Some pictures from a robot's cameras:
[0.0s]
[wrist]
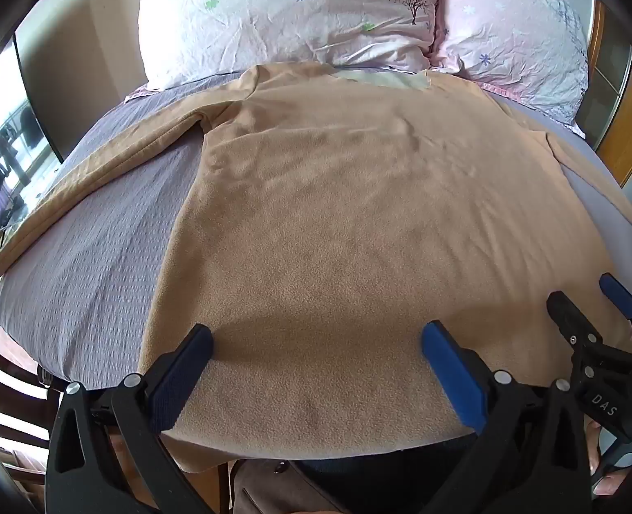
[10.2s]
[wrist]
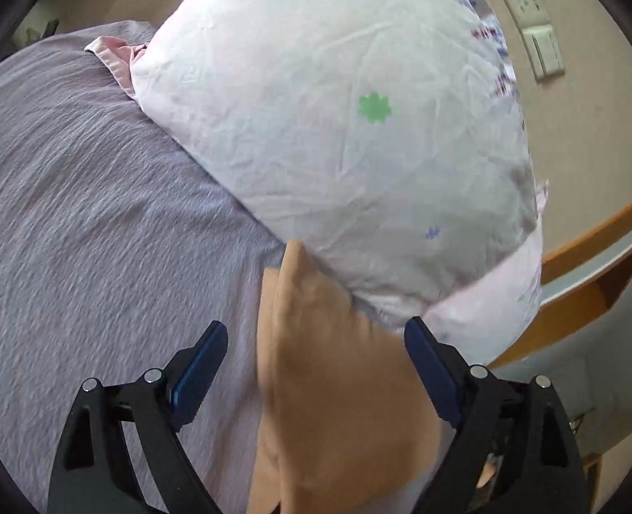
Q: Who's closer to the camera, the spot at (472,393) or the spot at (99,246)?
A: The spot at (472,393), I think.
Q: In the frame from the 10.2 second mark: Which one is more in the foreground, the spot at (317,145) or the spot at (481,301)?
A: The spot at (317,145) is nearer the lens.
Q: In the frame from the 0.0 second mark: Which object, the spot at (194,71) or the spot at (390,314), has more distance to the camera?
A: That would be the spot at (194,71).
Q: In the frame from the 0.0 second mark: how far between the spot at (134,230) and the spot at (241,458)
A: About 15.8 cm, straight-line.
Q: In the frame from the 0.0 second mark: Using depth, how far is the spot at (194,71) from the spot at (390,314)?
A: Straight line: 44.3 cm.
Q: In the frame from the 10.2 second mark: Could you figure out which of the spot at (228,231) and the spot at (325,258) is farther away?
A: The spot at (325,258).
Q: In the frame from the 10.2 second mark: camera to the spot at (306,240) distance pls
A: It's about 23.6 cm away.
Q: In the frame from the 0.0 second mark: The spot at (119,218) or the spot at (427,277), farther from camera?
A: The more distant is the spot at (119,218).
